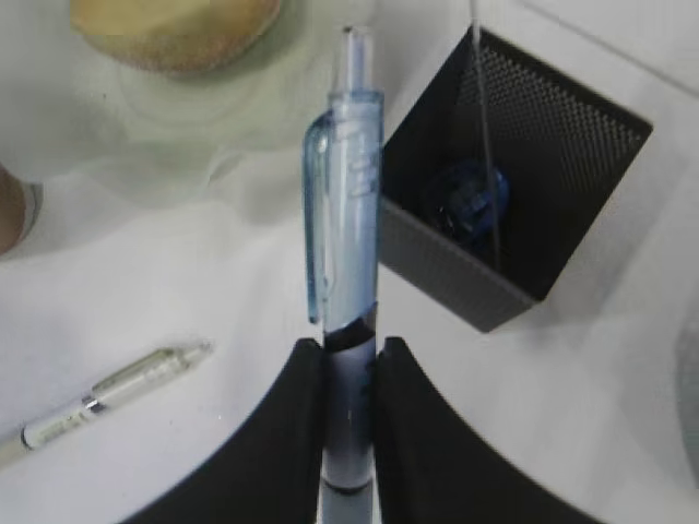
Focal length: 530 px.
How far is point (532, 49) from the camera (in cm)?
31.1
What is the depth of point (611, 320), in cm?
27.1
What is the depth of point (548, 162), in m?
0.232
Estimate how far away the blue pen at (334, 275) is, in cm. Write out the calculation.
True size ~ 1.5 cm
Opposite edges: (305, 275), (376, 277)
Apparent size = sqrt((376 - 305)**2 + (277 - 275)**2) = 71 px
Depth = focal length * true size / apparent size = 530 * 1.5 / 71 = 11.2 cm
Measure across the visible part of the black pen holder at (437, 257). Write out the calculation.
True size ~ 7.1 cm
Opposite edges: (402, 121), (583, 238)
Apparent size = sqrt((583 - 402)**2 + (238 - 121)**2) = 216 px
